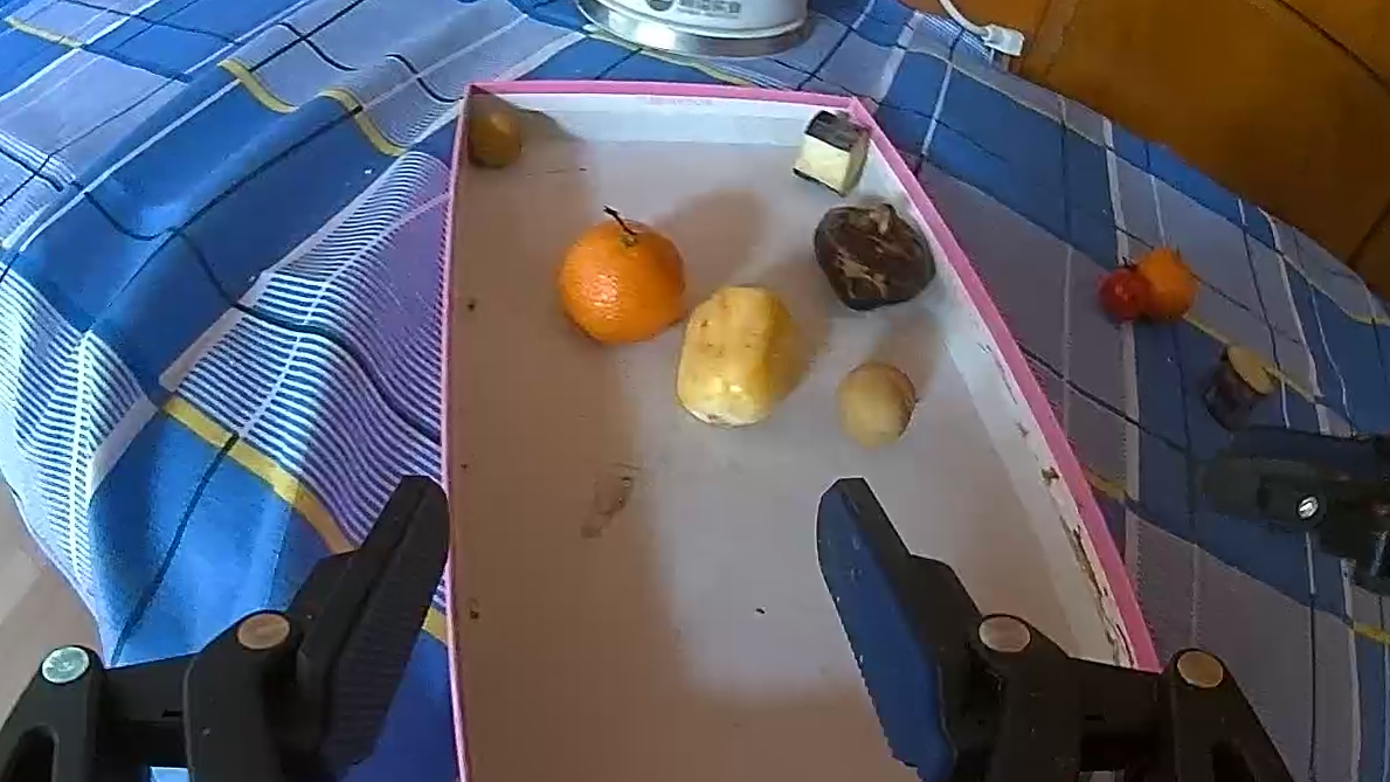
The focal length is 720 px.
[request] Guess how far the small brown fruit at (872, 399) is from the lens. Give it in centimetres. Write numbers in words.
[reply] Twenty-one centimetres
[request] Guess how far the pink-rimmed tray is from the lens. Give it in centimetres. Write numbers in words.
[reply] Sixteen centimetres
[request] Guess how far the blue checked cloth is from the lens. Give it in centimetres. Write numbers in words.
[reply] Twenty-eight centimetres
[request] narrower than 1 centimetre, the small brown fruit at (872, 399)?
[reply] No
